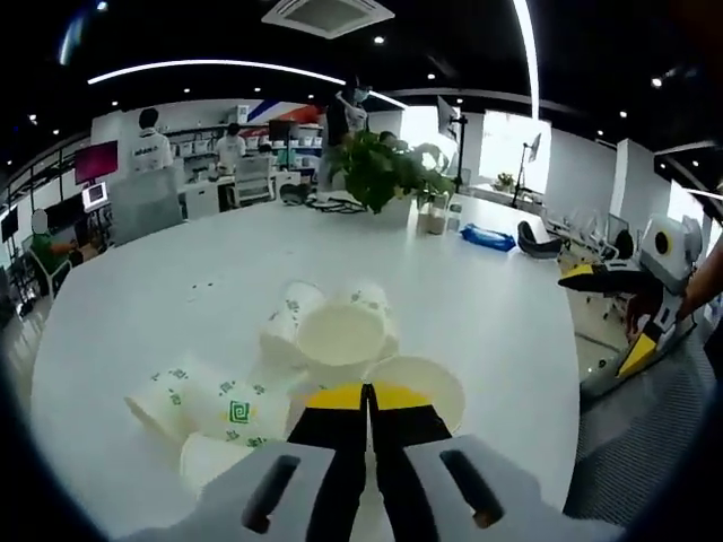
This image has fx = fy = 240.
Question: Need depth of the blue packet at (488, 238) from the camera.
Answer: Approximately 0.65 m.

Question: Depth to the round white tabletop at (497, 315), please.
Answer: 0.35 m or so.

Question: How far away does the leafy green potted plant at (390, 169) sit from the point where this was shot?
Answer: About 0.60 m.

Question: Please give distance of the round white tabletop at (497, 315) from the surface at (266, 169).
Answer: About 2.94 m apart.

Question: does the camera sit more than 6.7 m from the surface at (496, 107)
Answer: No

Question: camera to the surface at (266, 169) distance pls
Answer: Looks like 2.56 m.

Question: how far away is the surface at (272, 108) from the camera in this shot
Answer: About 4.50 m from the camera.

